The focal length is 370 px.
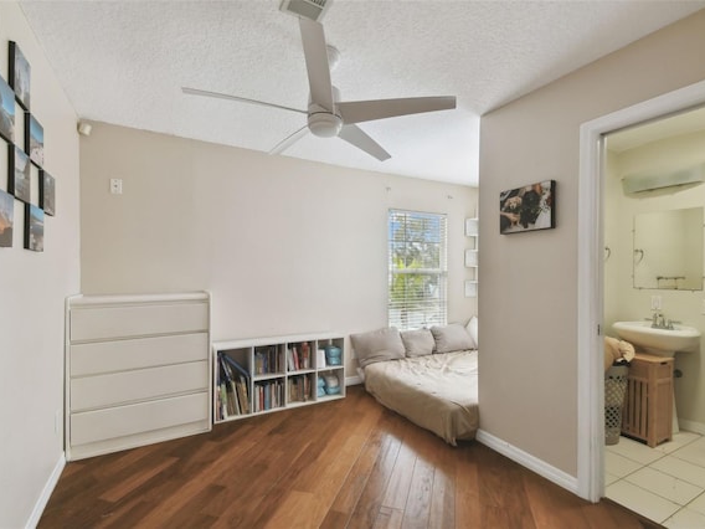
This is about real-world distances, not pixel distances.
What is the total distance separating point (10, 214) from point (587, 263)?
9.07ft

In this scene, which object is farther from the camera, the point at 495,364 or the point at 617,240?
the point at 617,240

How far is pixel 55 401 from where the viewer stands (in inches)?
89.8

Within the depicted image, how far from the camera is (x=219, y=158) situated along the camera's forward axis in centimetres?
341

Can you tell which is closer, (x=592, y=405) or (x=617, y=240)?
(x=592, y=405)

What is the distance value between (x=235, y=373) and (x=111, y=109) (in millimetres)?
2303

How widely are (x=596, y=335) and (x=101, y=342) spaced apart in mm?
3168

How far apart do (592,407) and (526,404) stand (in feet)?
1.41

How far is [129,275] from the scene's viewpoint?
9.98 feet

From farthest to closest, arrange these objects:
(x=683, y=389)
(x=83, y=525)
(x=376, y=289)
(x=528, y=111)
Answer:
(x=376, y=289), (x=683, y=389), (x=528, y=111), (x=83, y=525)

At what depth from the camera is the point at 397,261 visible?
443 cm

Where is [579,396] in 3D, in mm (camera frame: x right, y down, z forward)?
(1286, 749, 2057)

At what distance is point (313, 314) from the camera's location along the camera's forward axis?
388 centimetres

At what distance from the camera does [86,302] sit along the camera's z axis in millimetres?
2557

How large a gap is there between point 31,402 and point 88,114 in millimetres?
2093

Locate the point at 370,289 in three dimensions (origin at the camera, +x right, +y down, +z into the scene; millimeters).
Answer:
(211, 292, 4219)

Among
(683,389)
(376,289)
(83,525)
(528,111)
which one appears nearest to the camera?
(83,525)

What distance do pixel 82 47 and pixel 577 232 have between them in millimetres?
2887

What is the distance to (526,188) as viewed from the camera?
237 centimetres

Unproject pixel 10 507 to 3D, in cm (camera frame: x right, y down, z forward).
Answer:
(-145, 103, 160)

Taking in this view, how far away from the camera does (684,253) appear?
9.81ft

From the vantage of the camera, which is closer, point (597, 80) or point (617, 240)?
point (597, 80)

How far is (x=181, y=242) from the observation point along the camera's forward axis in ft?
10.6
